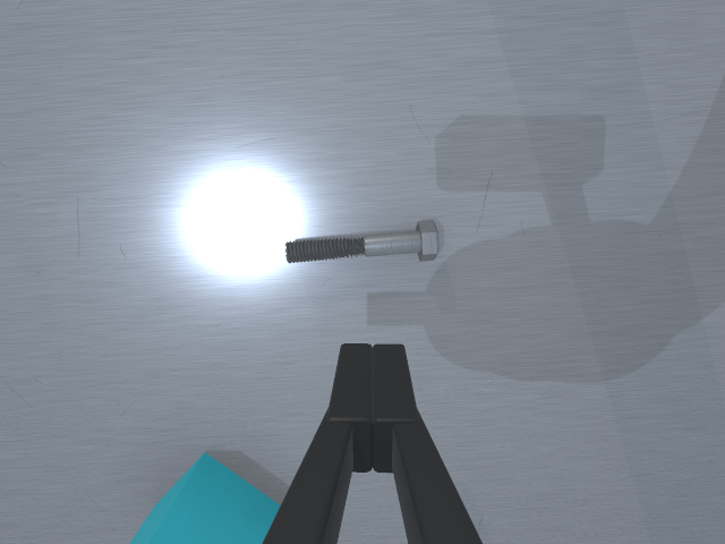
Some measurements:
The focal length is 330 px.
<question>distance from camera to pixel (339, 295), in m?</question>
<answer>Somewhere near 0.16 meters.</answer>
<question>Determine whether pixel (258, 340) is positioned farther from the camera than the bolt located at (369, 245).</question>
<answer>yep</answer>
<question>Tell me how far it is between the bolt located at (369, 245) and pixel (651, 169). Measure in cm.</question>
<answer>roughly 13 centimeters</answer>
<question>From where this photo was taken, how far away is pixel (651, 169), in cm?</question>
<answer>I'd say 15 centimeters.</answer>
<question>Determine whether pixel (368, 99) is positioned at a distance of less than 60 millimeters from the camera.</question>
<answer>nope</answer>
